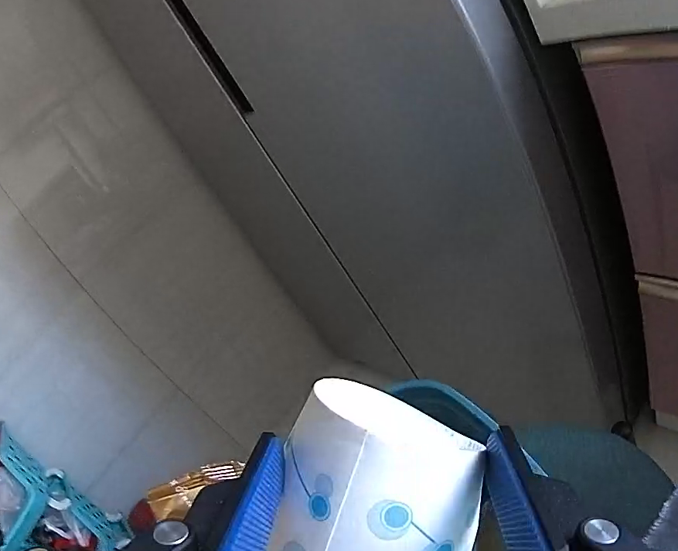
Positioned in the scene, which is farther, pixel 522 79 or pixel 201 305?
pixel 201 305

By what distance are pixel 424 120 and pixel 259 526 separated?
0.510 m

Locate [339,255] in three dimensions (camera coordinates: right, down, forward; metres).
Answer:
(0.001, -0.040, 0.964)

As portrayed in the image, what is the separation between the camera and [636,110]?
0.409 m

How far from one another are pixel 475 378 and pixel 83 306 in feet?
3.146

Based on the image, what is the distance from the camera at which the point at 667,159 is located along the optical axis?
416 millimetres

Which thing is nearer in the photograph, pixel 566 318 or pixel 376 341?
pixel 566 318

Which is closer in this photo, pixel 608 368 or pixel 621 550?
pixel 621 550

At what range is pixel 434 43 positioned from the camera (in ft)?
1.435

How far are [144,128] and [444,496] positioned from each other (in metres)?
1.244

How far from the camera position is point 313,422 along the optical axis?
0.383 ft

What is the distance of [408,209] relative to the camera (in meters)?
0.680

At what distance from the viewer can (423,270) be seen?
770 millimetres

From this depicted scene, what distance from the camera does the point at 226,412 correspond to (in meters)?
1.345

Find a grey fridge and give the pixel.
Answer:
[263, 46]

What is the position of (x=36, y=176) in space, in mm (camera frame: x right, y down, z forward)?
(-753, -262, 994)

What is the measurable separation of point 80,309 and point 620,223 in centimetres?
118.0

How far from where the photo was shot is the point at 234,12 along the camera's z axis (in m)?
0.616
